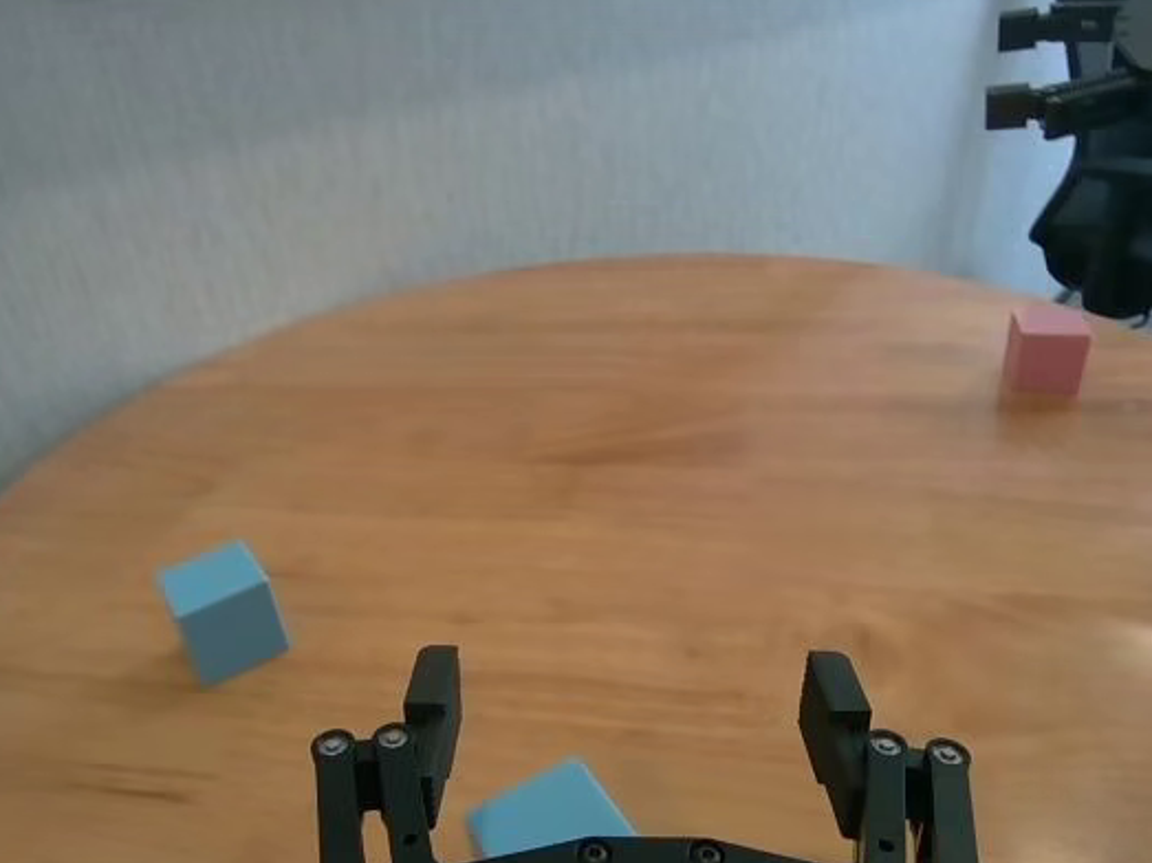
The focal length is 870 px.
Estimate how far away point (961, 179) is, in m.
1.537
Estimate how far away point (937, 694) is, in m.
0.253
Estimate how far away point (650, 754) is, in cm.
24.3
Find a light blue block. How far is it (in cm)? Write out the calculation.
Position in the image: (560, 804)
Edge pixels: (470, 817), (608, 797)
Size in pixels = √((608 - 470)² + (817 - 797)²) = 139 px
Actual size ≈ 3.1 cm
Depth = focal length × actual size / size in pixels = 870 × 3.1 / 139 = 19.4 cm
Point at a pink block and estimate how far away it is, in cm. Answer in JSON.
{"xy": [1051, 337], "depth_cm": 39.7}
